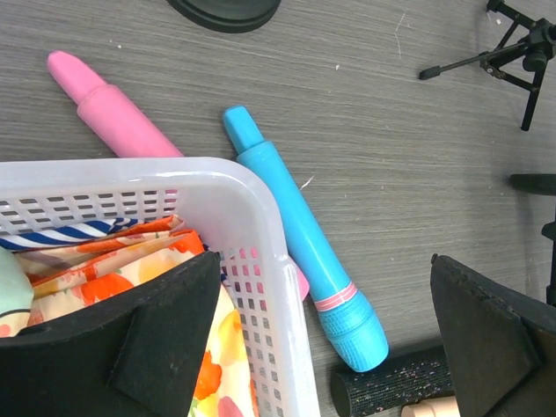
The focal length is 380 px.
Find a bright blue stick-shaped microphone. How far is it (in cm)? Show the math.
Location: (301, 237)
Edges: (240, 105), (373, 368)
Size in the image = √((373 - 240)² + (368 - 105)²) = 295 px
True size ≈ 23.3 cm
Distance from the camera = focal length · true size / size in the image = 380 · 23.3 / 295 = 30.0 cm
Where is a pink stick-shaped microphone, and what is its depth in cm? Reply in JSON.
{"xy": [112, 110], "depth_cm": 24.6}
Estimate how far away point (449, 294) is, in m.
0.124
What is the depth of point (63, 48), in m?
0.262
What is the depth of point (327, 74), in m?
0.358
